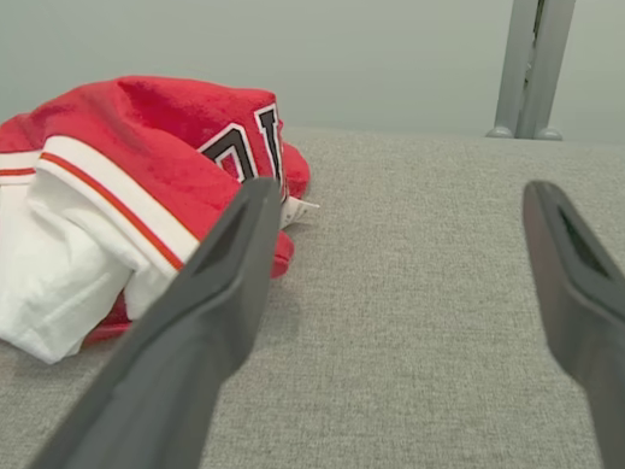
<question>Point (174, 83) vs point (488, 187): is the first one farther from the camera? Return JSON.</question>
<answer>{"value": false}</answer>
<question>Which one's further back, point (226, 426) or point (302, 140)? Return JSON.</question>
<answer>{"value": "point (302, 140)"}</answer>
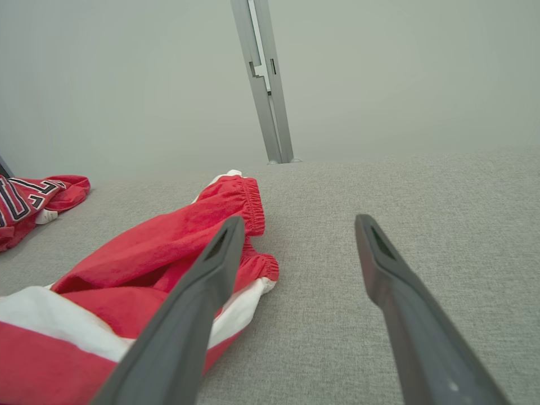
<question>Point (6, 376) vs point (73, 230): is the first one farther from the camera? Return JSON.</question>
<answer>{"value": false}</answer>
<question>Which one's further back, point (489, 106) or point (455, 275)? Return JSON.</question>
<answer>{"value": "point (489, 106)"}</answer>
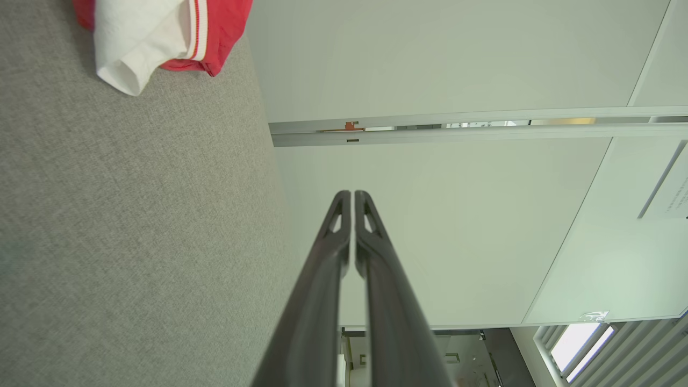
<question>Point (613, 42) vs point (553, 284): is the first one farther from the camera? Return JSON.</question>
<answer>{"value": false}</answer>
<question>Which one's further back, point (547, 284) or point (195, 163)? Return JSON.</question>
<answer>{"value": "point (547, 284)"}</answer>
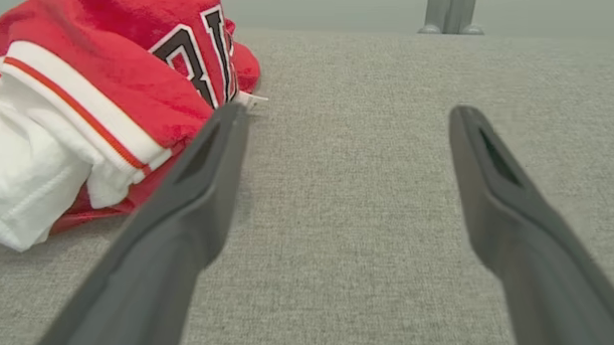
<question>Point (162, 208) vs point (600, 101): is the first one farther from the camera? Return JSON.</question>
<answer>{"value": false}</answer>
<question>Which one's further back, point (358, 74) or point (16, 244)? Return JSON.</question>
<answer>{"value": "point (358, 74)"}</answer>
